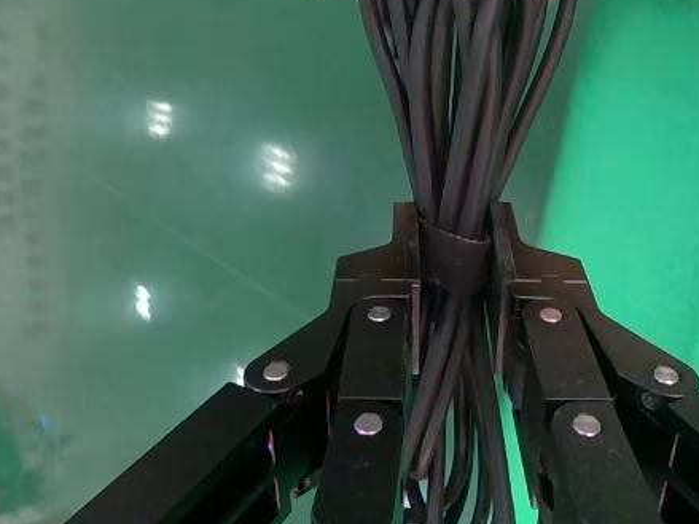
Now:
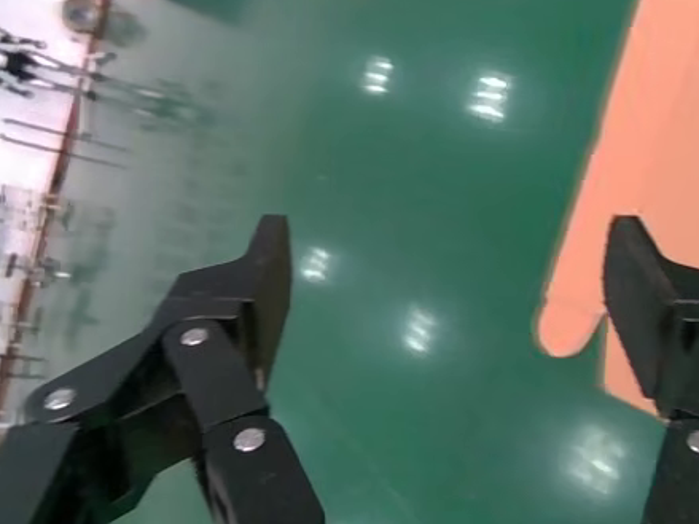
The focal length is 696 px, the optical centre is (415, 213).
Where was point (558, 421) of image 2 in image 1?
hidden
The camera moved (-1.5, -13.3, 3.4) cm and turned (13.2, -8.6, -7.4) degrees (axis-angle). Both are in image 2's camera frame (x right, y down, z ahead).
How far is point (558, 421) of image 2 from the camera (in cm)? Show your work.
Match in image 1: hidden, so can't triangulate
Depth ≈ 47.4 cm
